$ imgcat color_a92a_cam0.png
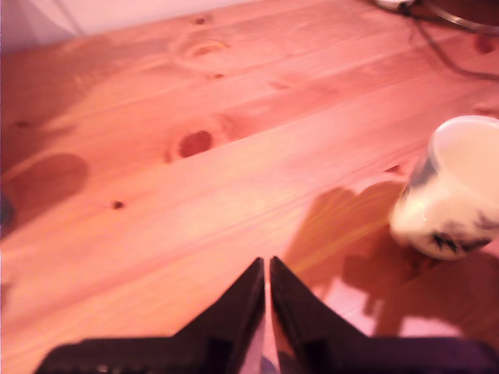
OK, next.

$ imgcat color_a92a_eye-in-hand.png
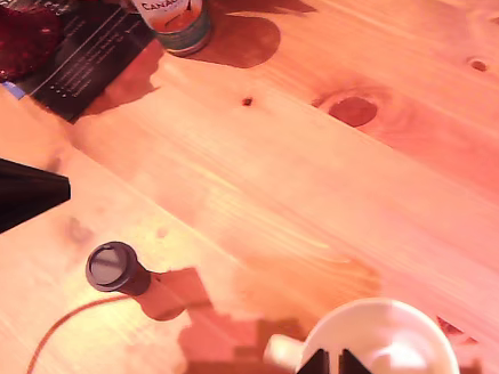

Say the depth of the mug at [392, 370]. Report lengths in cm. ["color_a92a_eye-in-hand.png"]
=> 28.8 centimeters.
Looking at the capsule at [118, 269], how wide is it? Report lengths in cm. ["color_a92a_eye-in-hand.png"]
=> 4.5 centimeters.
